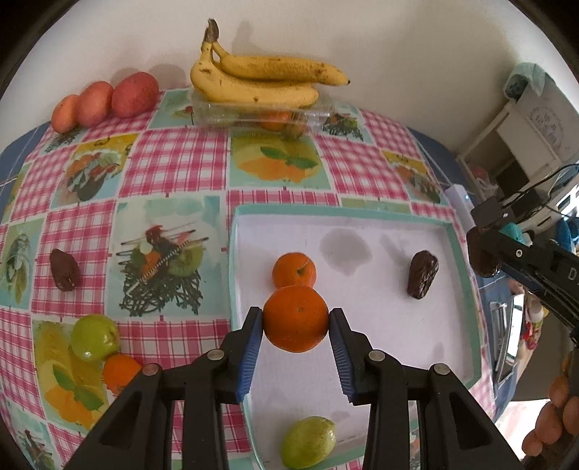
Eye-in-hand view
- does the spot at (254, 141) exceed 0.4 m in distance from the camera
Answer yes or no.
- No.
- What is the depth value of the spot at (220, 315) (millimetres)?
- Estimated at 172 mm.
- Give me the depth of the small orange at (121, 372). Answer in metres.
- It's 0.106 m away.
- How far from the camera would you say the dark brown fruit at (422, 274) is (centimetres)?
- Close to 21.1 cm.
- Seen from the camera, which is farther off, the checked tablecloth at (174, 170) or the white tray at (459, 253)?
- The white tray is further.
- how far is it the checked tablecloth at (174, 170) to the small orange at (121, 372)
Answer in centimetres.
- Just about 20.1 cm.
